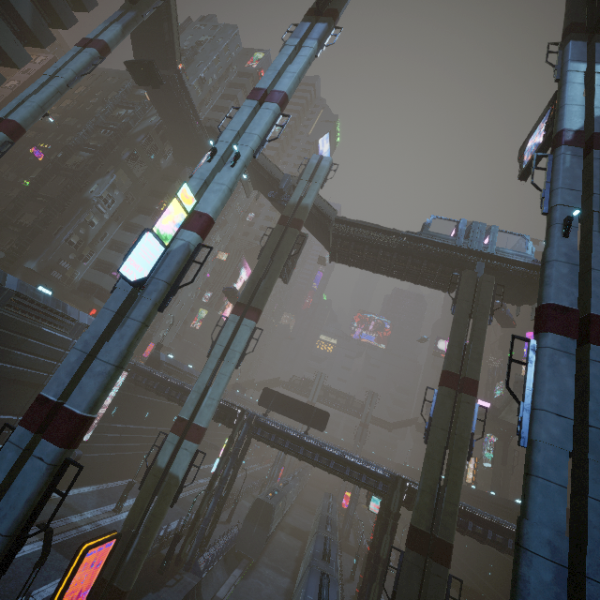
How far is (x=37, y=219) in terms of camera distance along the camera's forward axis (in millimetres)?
29734

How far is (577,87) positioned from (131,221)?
42.5 meters

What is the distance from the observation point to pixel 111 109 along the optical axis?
123ft

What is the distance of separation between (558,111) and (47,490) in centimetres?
2571

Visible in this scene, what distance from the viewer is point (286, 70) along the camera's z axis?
17.5 metres

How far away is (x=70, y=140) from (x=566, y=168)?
45.8 metres

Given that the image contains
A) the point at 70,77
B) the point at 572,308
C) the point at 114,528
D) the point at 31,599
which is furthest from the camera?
the point at 114,528

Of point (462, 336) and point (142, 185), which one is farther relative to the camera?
point (142, 185)

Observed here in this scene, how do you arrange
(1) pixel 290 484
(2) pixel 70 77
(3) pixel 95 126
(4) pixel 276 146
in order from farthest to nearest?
(4) pixel 276 146, (1) pixel 290 484, (3) pixel 95 126, (2) pixel 70 77

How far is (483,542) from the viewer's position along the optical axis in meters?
21.9

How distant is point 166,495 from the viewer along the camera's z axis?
18.4 meters

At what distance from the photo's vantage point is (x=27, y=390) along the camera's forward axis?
834 inches

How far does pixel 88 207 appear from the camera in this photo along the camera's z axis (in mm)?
32469

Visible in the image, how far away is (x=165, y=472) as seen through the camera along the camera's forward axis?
18.8m

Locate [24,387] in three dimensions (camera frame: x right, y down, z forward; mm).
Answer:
(-19204, 6118, 20938)

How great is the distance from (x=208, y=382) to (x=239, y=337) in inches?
148

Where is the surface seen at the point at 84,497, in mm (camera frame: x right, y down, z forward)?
(-19431, 17823, 27094)

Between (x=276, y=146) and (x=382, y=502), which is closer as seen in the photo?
(x=382, y=502)

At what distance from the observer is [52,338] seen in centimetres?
2156

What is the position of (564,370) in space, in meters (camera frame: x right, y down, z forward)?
(8.08, 2.16, 9.16)

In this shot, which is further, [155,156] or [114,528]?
[155,156]

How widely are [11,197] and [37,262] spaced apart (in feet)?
43.6

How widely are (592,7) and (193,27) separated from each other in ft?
169
